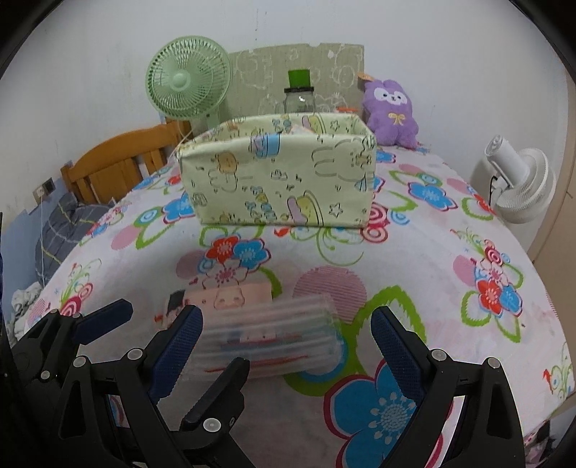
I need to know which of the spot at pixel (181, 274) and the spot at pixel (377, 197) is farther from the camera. the spot at pixel (377, 197)
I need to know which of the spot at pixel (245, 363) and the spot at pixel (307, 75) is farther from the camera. the spot at pixel (307, 75)
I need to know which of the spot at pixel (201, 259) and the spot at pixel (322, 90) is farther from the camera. the spot at pixel (322, 90)
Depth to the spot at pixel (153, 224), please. 277mm
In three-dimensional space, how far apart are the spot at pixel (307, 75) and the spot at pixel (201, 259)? 470mm
